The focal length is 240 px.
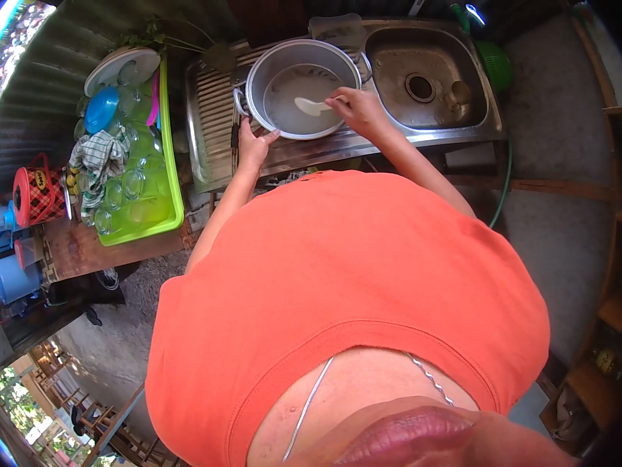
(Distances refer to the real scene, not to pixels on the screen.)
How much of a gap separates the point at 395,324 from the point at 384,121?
1.071 ft

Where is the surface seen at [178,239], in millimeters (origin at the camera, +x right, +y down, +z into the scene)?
(-346, 16, 561)

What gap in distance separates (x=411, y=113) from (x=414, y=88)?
9.6 cm

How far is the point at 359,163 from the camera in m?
1.006

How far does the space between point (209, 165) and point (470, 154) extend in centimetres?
115.7

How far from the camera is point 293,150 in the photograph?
1.983ft

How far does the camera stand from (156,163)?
53.0 centimetres

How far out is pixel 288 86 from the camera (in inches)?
20.44

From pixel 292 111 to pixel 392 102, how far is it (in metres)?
0.351

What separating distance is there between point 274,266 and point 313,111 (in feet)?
1.344

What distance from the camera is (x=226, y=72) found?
1.739 ft

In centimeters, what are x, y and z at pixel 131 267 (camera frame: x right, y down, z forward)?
(-122.0, 24.2, 129.1)

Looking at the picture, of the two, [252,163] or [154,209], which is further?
[154,209]

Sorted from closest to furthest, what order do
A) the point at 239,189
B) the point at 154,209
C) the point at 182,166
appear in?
1. the point at 239,189
2. the point at 154,209
3. the point at 182,166

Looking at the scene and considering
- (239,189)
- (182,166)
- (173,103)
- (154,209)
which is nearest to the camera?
(239,189)

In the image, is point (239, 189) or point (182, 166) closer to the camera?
point (239, 189)

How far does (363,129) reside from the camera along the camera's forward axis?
0.353m

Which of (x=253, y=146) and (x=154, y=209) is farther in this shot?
(x=154, y=209)

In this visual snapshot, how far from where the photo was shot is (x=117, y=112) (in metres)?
0.371

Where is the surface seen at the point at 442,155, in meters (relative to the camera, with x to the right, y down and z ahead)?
(0.789, -0.454, 1.213)

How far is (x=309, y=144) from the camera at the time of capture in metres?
0.588

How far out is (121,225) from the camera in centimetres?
51.8

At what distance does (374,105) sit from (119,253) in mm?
830
